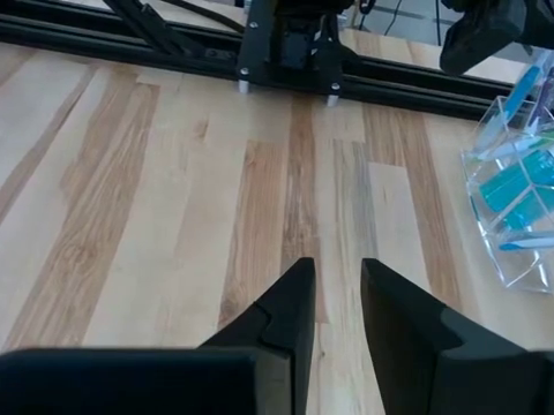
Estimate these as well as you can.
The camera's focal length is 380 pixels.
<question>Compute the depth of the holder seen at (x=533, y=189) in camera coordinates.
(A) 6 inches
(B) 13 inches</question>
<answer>B</answer>
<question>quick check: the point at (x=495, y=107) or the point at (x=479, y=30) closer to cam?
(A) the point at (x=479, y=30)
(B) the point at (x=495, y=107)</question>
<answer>A</answer>
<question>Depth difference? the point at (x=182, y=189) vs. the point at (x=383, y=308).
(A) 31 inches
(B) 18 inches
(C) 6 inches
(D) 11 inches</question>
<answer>D</answer>
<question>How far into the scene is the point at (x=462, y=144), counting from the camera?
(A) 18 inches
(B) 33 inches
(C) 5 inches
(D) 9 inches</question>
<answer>A</answer>
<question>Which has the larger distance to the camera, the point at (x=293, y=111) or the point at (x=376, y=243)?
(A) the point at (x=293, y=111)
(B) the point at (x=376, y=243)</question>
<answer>A</answer>
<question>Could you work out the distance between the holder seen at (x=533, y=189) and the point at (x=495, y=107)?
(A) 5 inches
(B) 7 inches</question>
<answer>A</answer>
